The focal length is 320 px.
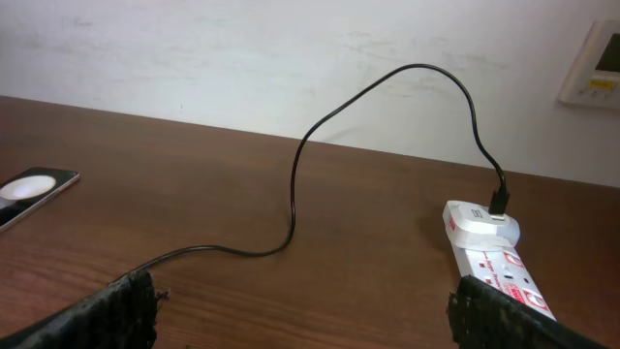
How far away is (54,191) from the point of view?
40.2cm

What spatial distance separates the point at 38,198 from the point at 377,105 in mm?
525

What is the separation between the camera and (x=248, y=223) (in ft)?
1.282

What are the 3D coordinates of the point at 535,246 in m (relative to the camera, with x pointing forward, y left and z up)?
(0.403, -0.295, -0.095)

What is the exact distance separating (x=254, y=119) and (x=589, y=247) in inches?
22.30

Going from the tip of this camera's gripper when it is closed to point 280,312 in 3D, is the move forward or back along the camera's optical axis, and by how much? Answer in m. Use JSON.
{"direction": "forward", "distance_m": 0.189}

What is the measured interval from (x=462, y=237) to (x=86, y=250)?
1.317ft

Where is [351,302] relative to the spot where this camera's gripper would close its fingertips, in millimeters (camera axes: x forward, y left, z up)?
(206, -42, -89)

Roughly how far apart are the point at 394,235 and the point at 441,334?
136mm

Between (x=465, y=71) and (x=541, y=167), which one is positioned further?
(x=541, y=167)

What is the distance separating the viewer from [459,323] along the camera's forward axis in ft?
0.300

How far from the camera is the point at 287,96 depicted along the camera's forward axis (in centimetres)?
59.7

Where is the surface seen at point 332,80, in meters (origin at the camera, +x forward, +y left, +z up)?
(0.570, -0.046, 0.167)

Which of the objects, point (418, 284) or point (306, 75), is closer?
point (418, 284)

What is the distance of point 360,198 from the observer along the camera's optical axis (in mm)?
465

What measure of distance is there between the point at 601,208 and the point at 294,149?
0.518m

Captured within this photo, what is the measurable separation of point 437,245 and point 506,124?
1.036ft

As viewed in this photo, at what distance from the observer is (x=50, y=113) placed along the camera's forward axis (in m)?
0.637

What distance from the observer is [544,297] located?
32.8cm

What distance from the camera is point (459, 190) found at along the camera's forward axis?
0.514 m

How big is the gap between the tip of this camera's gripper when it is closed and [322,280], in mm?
239

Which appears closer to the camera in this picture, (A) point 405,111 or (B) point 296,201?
(B) point 296,201

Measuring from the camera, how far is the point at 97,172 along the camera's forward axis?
462 millimetres

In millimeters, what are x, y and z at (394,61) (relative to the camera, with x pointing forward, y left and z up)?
(538, -150, 192)

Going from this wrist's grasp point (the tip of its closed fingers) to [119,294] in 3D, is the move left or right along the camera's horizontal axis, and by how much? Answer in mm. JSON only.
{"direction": "left", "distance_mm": 47}

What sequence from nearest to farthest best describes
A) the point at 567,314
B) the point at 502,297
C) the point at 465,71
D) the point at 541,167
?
the point at 502,297, the point at 567,314, the point at 465,71, the point at 541,167

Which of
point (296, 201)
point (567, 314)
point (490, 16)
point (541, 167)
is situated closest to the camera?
point (567, 314)
